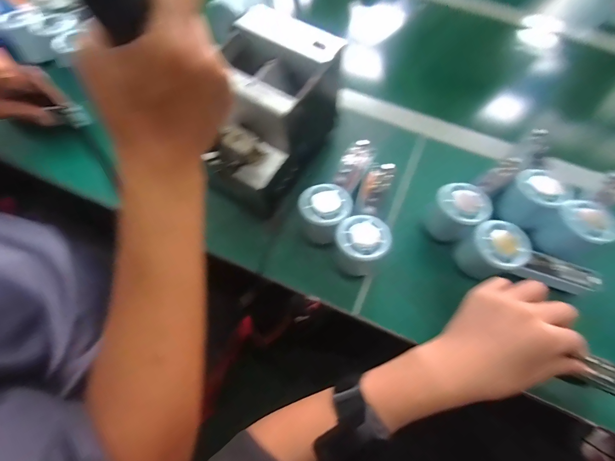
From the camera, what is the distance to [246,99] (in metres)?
0.322

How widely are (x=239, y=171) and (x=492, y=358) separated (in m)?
0.321

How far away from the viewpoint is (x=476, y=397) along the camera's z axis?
0.291 m

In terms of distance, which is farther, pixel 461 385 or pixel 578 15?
pixel 578 15

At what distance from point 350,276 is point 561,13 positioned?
1045 mm

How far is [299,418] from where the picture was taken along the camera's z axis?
0.333 m

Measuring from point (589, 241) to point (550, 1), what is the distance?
967 mm

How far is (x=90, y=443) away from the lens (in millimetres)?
213

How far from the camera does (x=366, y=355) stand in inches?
21.13

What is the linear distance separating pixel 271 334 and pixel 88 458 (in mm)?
376

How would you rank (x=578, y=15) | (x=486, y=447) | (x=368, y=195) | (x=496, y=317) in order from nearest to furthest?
(x=496, y=317) → (x=368, y=195) → (x=486, y=447) → (x=578, y=15)

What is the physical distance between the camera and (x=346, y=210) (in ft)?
1.219

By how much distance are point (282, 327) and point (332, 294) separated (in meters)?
0.228

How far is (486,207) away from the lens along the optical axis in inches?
14.68

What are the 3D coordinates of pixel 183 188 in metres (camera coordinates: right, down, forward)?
(-0.095, -0.032, 0.239)

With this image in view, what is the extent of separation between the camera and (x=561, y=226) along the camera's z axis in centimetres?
36.9

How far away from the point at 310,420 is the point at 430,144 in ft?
1.337

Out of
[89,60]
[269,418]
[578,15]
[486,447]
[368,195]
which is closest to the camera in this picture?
[89,60]

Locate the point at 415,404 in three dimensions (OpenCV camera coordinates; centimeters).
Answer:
(10.3, 16.5, 29.6)

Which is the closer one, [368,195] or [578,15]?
[368,195]

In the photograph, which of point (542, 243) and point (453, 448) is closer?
point (542, 243)

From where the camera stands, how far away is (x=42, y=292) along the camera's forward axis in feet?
1.124

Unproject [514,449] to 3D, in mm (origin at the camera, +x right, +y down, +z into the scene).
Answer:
(287, 304, 433)
